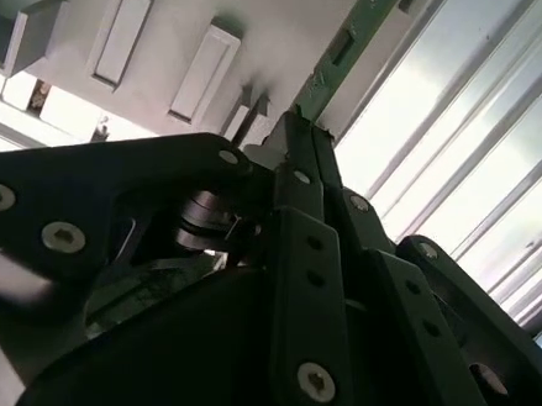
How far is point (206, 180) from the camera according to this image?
109 millimetres

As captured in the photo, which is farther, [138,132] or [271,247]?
[138,132]

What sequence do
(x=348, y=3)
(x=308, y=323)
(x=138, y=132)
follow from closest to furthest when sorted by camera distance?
(x=308, y=323) → (x=348, y=3) → (x=138, y=132)

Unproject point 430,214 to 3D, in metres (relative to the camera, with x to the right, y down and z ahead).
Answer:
(0.102, 0.007, 0.315)

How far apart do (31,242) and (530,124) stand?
0.284 m

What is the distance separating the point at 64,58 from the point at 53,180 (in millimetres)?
200

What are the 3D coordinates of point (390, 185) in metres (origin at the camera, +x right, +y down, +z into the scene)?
(0.075, -0.011, 0.305)

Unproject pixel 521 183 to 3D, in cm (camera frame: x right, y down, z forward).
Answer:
(15.5, -1.2, 30.2)

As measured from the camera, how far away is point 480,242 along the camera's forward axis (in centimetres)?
32.7

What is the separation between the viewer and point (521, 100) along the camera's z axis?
0.273m

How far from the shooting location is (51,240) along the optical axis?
7.3cm

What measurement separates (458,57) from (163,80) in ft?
0.525

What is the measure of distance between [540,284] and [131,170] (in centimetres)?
33.6

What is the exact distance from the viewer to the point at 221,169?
4.51 inches

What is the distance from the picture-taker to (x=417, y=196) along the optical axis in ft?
1.013

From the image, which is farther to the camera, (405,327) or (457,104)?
(457,104)

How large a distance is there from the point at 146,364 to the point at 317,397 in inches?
0.91

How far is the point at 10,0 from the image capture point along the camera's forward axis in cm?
24.0

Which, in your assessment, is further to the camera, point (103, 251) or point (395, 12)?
point (395, 12)

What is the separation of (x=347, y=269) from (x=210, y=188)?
36 mm

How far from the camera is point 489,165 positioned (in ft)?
0.969

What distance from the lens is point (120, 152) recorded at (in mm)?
99

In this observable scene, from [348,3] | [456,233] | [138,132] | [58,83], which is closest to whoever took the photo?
[348,3]
